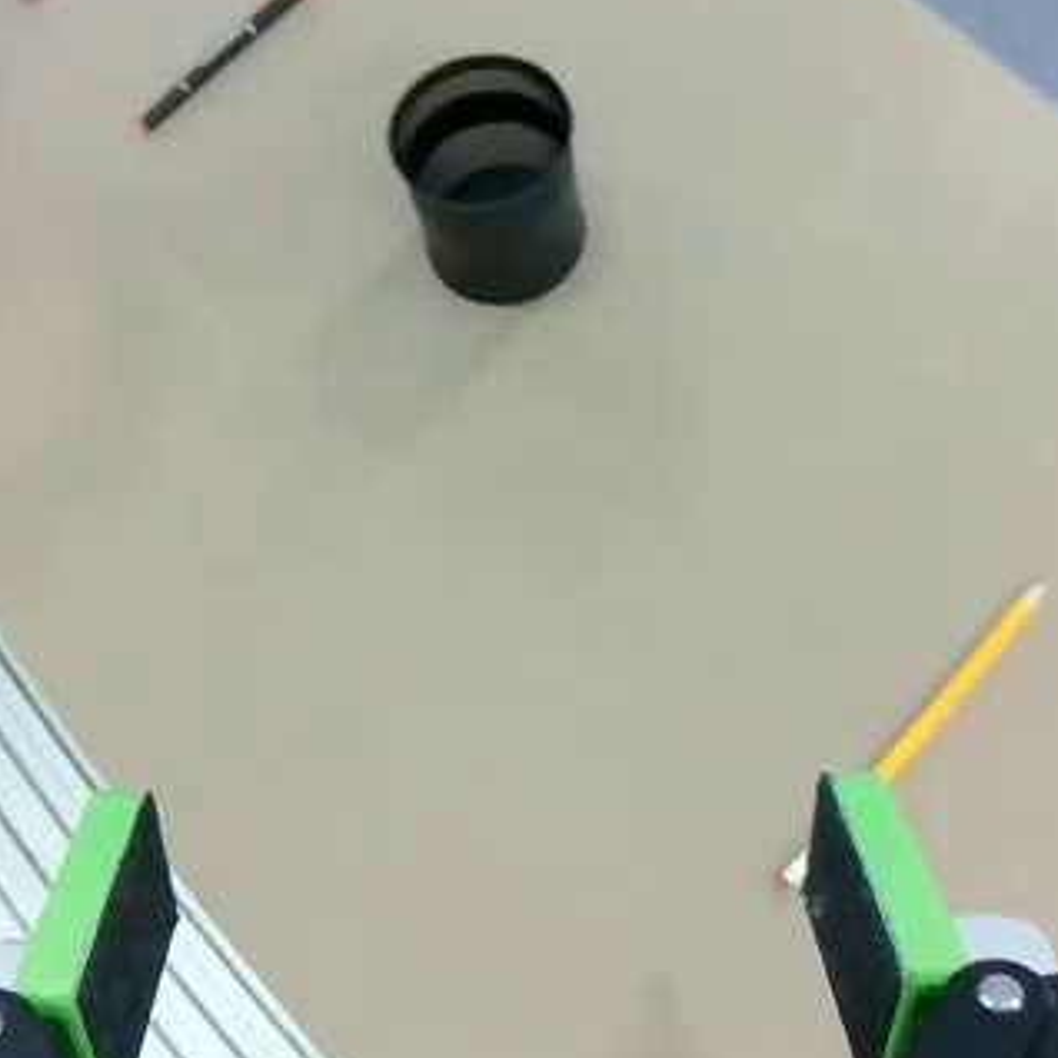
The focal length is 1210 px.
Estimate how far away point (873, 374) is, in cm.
56.0
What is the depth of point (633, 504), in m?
0.56
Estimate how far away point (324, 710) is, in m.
0.55
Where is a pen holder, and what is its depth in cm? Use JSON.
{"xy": [480, 138], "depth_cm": 56.3}
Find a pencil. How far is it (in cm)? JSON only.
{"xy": [929, 720], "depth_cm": 50.1}
